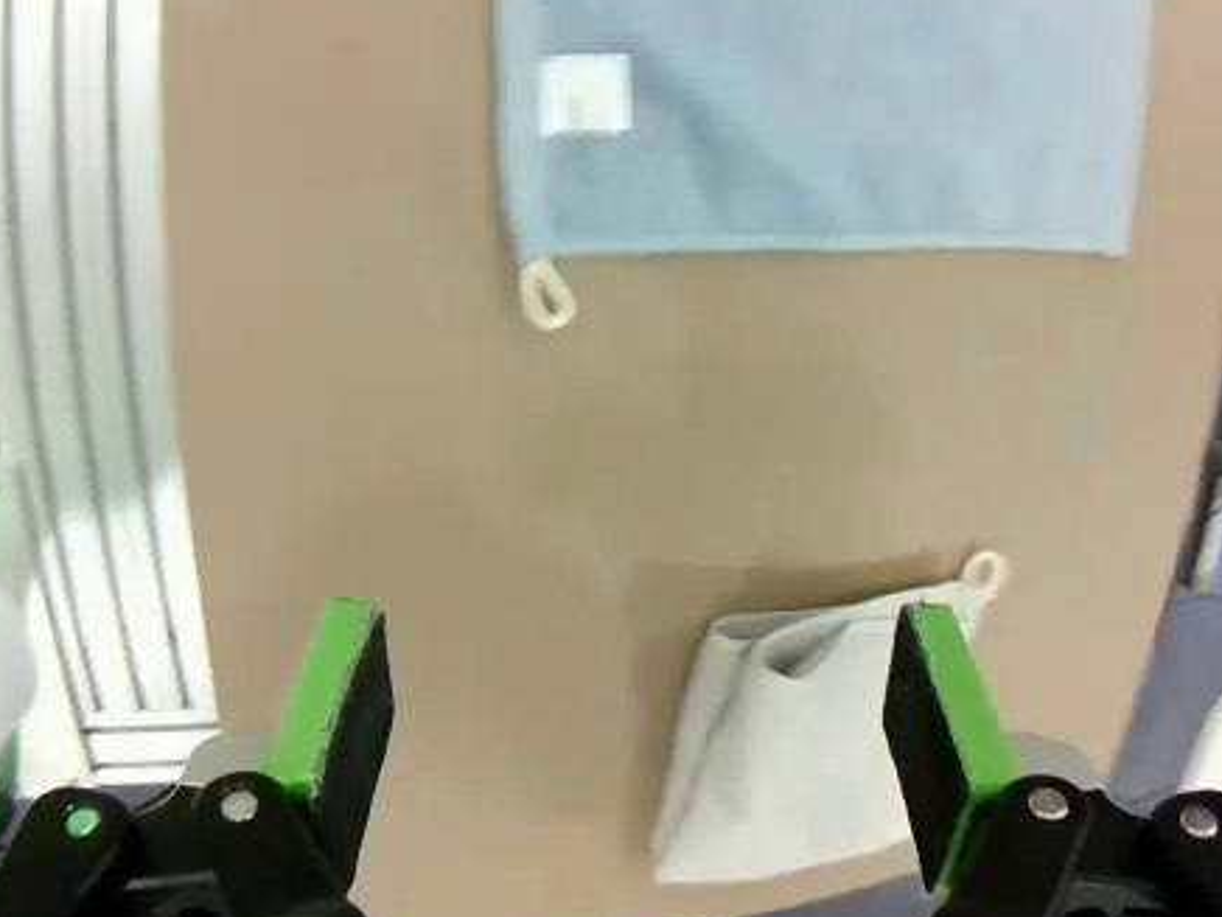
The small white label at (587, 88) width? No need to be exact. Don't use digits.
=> Four centimetres.
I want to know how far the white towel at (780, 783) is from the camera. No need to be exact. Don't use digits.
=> Fifty-two centimetres.
